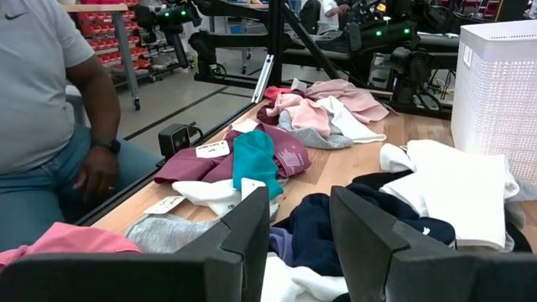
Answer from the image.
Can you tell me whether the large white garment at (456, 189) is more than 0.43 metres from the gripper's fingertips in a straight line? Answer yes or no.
No
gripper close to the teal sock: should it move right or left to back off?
Right
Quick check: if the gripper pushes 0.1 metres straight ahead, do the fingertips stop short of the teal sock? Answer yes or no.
Yes
